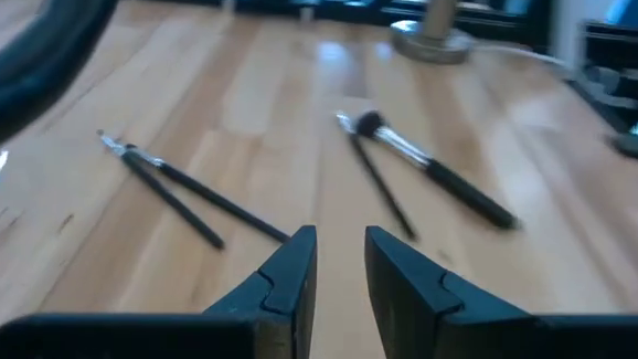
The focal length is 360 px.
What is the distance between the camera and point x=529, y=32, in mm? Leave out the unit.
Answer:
484
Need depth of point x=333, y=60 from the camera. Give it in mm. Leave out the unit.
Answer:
396
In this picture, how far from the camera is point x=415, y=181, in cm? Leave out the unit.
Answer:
25.4
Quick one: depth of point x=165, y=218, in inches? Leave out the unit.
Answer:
8.1
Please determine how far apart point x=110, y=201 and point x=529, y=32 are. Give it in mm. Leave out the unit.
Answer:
533
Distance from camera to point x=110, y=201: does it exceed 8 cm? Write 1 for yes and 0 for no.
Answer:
1
